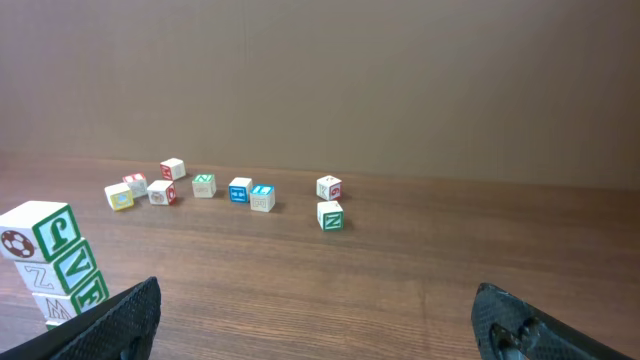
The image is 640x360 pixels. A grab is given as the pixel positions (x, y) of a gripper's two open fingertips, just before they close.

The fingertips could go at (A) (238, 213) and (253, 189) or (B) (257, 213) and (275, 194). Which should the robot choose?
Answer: B

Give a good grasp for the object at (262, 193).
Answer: [[261, 212], [278, 196]]

